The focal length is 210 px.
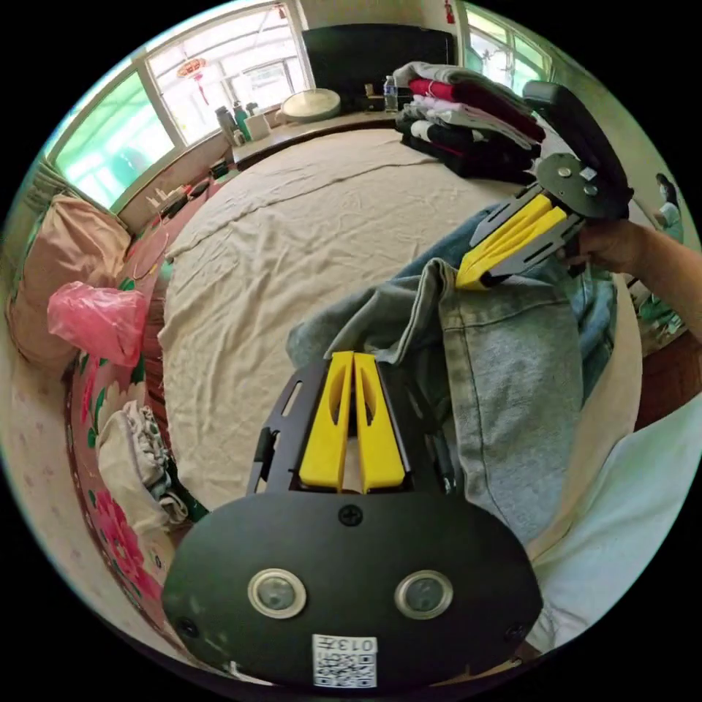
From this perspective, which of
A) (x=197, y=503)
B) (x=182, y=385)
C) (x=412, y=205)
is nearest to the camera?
(x=197, y=503)

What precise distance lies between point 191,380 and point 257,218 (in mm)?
406

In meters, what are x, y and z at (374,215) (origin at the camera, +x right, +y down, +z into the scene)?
(0.041, -0.292, 0.366)

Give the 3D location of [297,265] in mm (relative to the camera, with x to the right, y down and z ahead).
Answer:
(-100, -162, 337)

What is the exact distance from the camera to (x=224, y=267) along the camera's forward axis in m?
0.364

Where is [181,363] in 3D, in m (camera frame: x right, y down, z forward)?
(-0.321, 0.011, 0.302)

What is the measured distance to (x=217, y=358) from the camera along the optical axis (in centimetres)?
29.5

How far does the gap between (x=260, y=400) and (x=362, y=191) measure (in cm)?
50.0

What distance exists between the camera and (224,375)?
285 mm

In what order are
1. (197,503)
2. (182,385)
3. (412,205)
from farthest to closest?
(412,205)
(182,385)
(197,503)

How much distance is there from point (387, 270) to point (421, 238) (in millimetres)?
109

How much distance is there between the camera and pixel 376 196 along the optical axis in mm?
391

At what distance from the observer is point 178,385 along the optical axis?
288 millimetres

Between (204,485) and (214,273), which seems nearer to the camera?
(204,485)

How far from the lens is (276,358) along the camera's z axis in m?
0.285

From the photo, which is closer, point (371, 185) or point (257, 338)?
point (257, 338)

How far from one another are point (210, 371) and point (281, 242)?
28.1cm

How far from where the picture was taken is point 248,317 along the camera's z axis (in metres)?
0.312

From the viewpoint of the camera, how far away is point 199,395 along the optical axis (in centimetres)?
27.8

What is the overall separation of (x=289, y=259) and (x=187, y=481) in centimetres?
43.2

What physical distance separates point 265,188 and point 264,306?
1.561ft

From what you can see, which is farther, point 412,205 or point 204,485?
point 412,205

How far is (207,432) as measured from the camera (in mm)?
258
